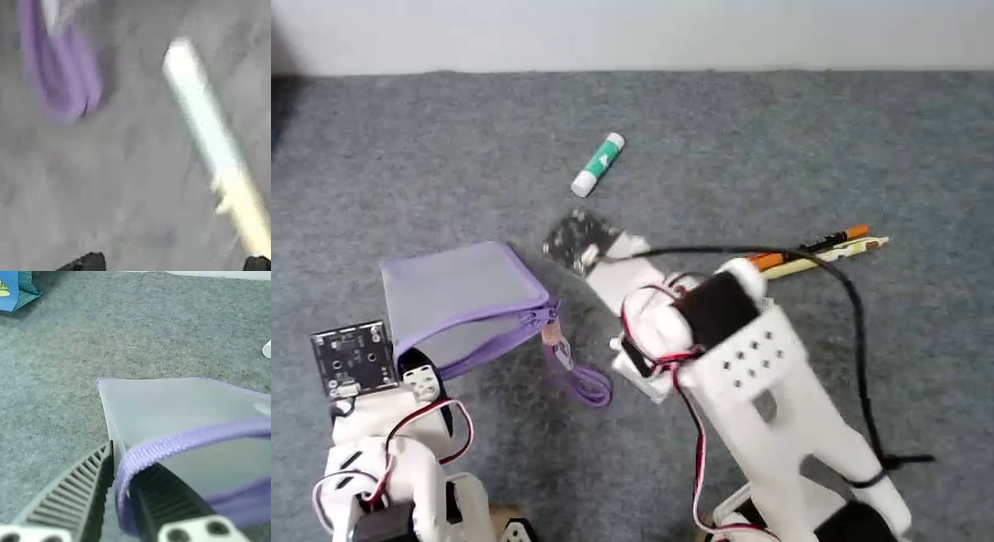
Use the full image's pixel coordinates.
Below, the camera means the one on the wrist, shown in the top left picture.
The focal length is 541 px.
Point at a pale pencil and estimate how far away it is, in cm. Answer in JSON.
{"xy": [220, 153], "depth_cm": 24.5}
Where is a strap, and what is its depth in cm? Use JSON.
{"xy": [59, 64], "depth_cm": 23.5}
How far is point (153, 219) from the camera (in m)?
0.25
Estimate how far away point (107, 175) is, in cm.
24.6
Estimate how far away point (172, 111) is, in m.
0.24
